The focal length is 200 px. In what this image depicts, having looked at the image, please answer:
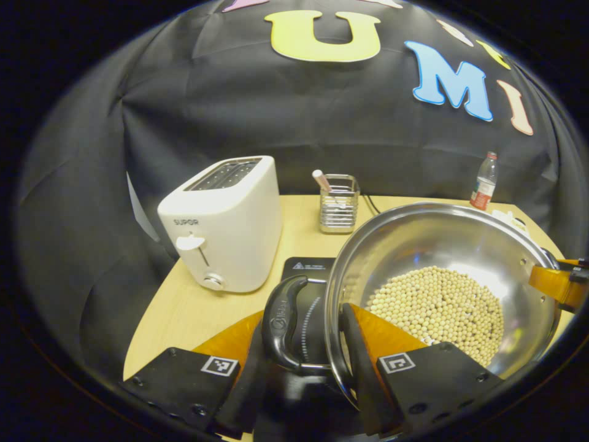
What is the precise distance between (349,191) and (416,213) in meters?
0.252

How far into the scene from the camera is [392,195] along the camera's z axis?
56.5 cm

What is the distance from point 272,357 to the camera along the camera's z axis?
0.082 metres

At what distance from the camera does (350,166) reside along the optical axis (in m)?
0.516

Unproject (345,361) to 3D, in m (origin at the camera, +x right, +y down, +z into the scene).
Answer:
(0.026, 0.085, 0.076)

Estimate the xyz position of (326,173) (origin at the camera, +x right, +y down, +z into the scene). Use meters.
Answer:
(0.090, -0.153, 0.534)

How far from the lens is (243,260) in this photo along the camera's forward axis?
0.242 metres

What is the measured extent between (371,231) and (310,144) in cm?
39.1

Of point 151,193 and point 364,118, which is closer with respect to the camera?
point 364,118

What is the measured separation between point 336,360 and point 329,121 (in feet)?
1.715

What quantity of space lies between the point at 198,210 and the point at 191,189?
7.0 cm

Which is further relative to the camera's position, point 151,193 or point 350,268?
point 151,193

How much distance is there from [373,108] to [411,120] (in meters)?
0.122

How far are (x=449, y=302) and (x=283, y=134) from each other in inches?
20.38

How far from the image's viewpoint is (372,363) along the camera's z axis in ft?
0.194

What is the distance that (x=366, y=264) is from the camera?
0.181m

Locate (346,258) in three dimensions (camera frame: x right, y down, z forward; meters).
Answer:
(0.040, 0.033, 0.146)

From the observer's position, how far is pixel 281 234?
16.60 inches

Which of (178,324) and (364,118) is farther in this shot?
(364,118)

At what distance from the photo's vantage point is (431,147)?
17.57 inches

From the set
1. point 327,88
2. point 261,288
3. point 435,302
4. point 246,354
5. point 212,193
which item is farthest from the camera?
point 327,88

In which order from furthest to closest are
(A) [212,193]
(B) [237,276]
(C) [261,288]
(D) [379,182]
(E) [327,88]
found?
(D) [379,182] > (E) [327,88] > (C) [261,288] > (B) [237,276] > (A) [212,193]

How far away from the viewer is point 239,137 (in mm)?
467
